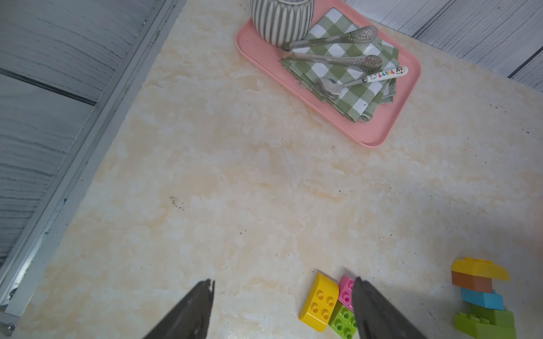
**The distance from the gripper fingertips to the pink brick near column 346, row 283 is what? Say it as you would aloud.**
twenty-one centimetres

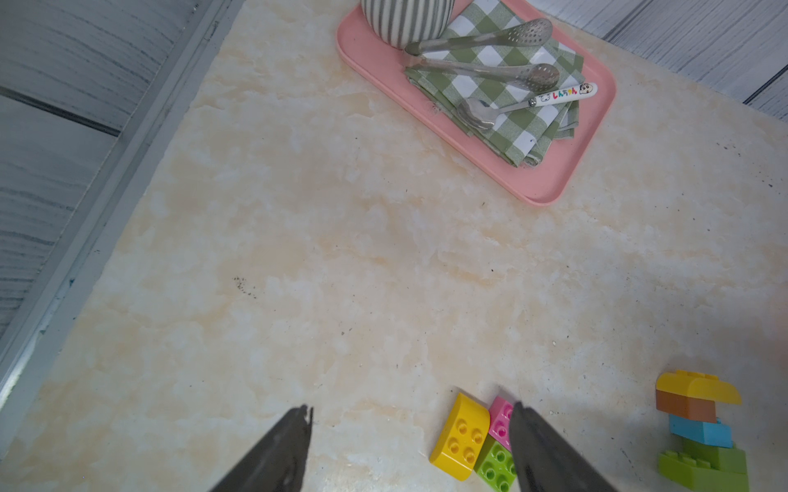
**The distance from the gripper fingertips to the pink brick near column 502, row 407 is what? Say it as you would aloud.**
twenty centimetres

